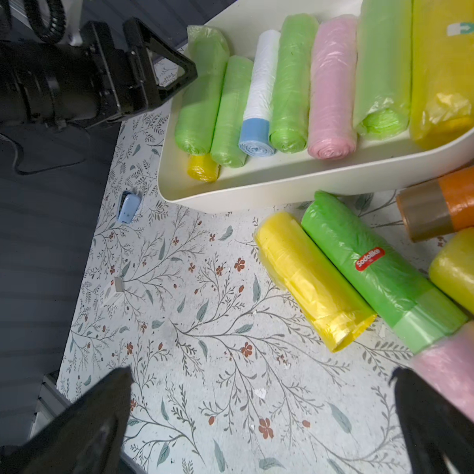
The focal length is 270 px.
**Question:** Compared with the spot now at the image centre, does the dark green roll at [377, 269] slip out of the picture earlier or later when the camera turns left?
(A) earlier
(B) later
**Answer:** A

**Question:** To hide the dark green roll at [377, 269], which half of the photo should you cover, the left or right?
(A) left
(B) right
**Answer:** B

